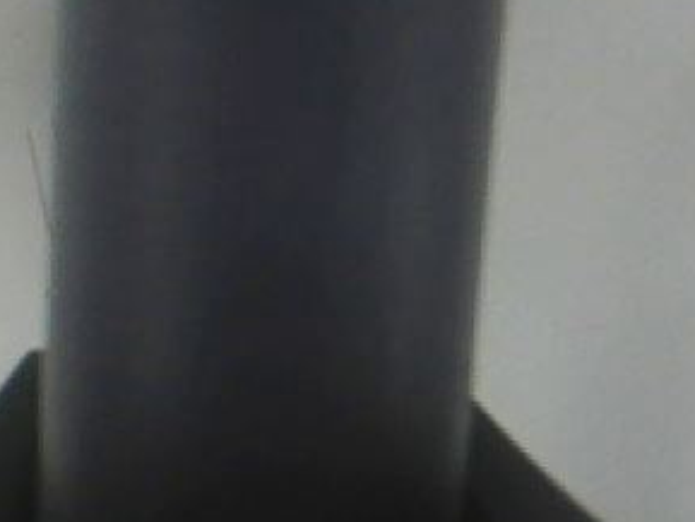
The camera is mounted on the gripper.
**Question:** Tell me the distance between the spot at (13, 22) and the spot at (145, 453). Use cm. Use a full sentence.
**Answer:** From the spot at (13, 22) to the spot at (145, 453) it is 9.6 cm.

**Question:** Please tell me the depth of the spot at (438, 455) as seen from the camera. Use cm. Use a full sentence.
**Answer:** As far as I can tell, the spot at (438, 455) is 9.8 cm from the camera.

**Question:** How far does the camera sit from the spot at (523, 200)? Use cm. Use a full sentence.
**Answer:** Along the camera's viewing axis, the spot at (523, 200) is 19.8 cm out.

